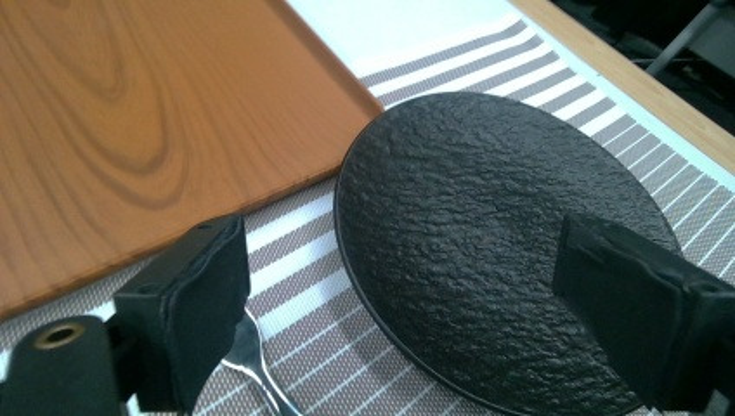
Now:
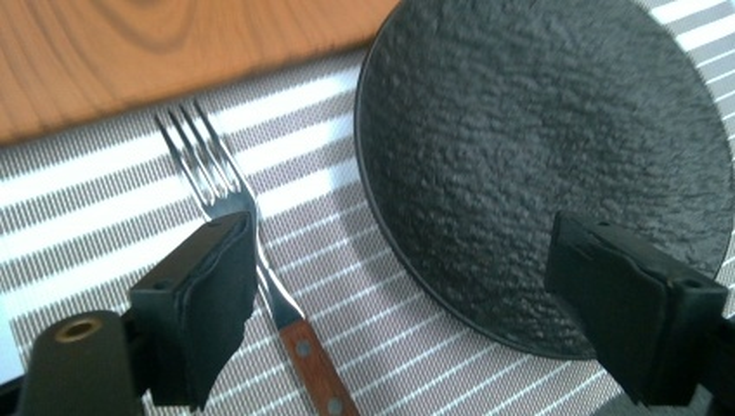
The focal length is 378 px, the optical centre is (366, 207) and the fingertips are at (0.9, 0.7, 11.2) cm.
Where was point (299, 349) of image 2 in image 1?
out of view
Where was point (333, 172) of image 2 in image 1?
[325, 284]
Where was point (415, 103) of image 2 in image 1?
[385, 211]
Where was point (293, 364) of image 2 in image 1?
out of view
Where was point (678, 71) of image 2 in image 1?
[589, 151]
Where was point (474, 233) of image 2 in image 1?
[464, 314]
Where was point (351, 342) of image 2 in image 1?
out of view
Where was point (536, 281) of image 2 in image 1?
[535, 349]
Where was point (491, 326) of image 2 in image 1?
[506, 402]
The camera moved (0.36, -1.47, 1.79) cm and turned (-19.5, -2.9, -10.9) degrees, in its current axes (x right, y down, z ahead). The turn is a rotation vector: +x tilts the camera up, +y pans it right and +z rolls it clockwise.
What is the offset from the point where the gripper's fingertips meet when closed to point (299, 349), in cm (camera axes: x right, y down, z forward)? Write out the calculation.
Same point in image 1: out of view, so can't triangulate
Depth ≈ 15.9 cm
Right of the camera = (x − centre x) × depth / focal length = (299 − 366) × 15.9 / 378 = -2.8 cm
Down from the camera = (y − centre y) × depth / focal length = (349 − 207) × 15.9 / 378 = 6.0 cm
From the fingertips = (right, down, depth) − fingertips = (-2.8, 6.0, 15.9) − (0.9, 0.7, 11.2) = (-3.7, 5.3, 4.7) cm
Between the fingers? no
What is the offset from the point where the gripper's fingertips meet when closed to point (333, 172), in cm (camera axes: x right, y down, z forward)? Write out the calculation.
Same point in image 1: (325, 284)
Lens distortion: small
With the camera's turn undone = (325, 284) rotated by (19.5, 2.9, 10.9) degrees = (343, 147)
Disparity in y = 147 − 172 = -25 px
Pixels from centre = 147 − 207 = -60 px
Depth = (focal length × move down − pixels from centre × move ahead) / disparity = (378 × (-1.47) − (-60) × 1.79) / (-25) = (-555.66 − (-107.4)) / (-25) = -448.26 / (-25) = 17.9 cm
Right of the camera = (x − centre x) × depth / focal length = (333 − 366) × 17.9 / 378 = -1.6 cm
Down from the camera = (y − centre y) × depth / focal length = (172 − 207) × 17.9 / 378 = -1.7 cm
From the fingertips = (right, down, depth) − fingertips = (-1.6, -1.7, 17.9) − (0.9, 0.7, 11.2) = (-2.5, -2.4, 6.7) cm
Between the fingers? no
